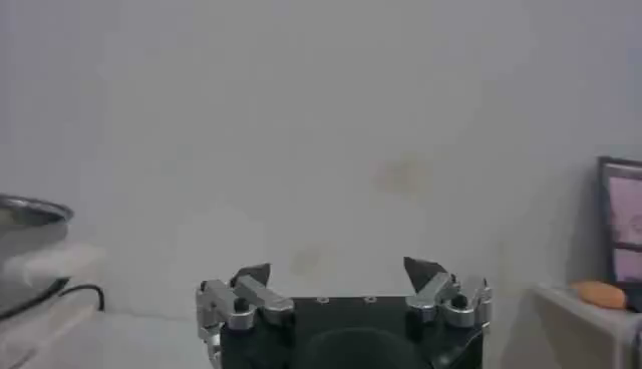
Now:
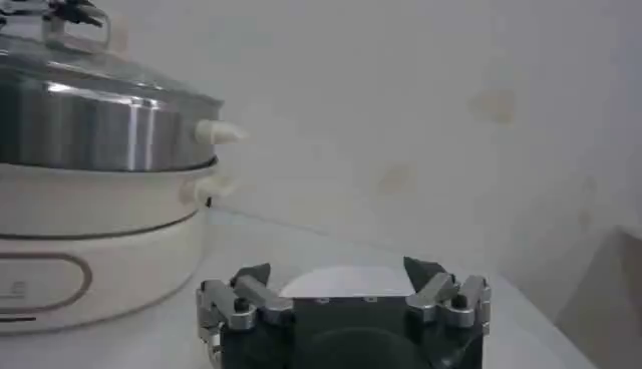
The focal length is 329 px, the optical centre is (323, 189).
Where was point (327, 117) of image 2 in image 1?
[229, 202]
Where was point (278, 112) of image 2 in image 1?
[176, 200]
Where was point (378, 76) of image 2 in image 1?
[278, 157]
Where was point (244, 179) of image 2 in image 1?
[143, 275]
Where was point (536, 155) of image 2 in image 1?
[443, 224]
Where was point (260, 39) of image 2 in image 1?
[151, 126]
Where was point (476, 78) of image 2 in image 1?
[376, 153]
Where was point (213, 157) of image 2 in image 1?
[55, 285]
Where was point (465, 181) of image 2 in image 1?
[379, 256]
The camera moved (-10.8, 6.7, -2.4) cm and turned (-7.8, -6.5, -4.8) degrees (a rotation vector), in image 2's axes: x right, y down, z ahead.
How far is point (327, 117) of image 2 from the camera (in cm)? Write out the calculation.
In image 1: (229, 202)
Lens distortion: small
Without the rotation = (229, 202) rotated by (7.8, 6.5, 4.8) degrees = (269, 151)
Shift in x = 269 - 327 = -58 px
Pixels from centre = 269 - 323 = -54 px
Depth = (focal length * move right - pixels from centre * move ahead) / shift = (329 * (-10.8) - (-54) * (-2.4)) / (-58) = (-3553.2 - 129.6) / (-58) = -3682.8 / (-58) = 63.5 cm
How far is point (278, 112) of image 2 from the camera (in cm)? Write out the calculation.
In image 1: (176, 200)
Lens distortion: small
Without the rotation = (176, 200) rotated by (7.8, 6.5, 4.8) degrees = (219, 145)
Shift in x = 219 - 278 = -59 px
Pixels from centre = 219 - 323 = -104 px
Depth = (focal length * move right - pixels from centre * move ahead) / shift = (329 * (-10.8) - (-104) * (-2.4)) / (-59) = (-3553.2 - 249.6) / (-59) = -3802.8 / (-59) = 64.5 cm
